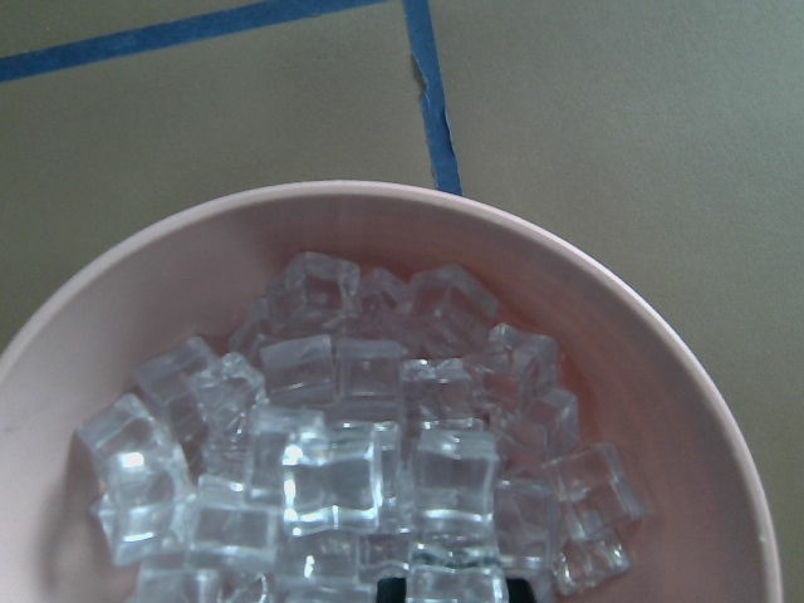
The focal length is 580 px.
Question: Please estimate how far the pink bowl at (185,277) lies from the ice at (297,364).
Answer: The 3D distance between the pink bowl at (185,277) and the ice at (297,364) comes to 4 cm.

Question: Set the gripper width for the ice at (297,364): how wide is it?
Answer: The breadth of the ice at (297,364) is about 2 cm.

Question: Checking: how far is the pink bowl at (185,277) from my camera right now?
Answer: The camera sees the pink bowl at (185,277) at a depth of 16 cm.

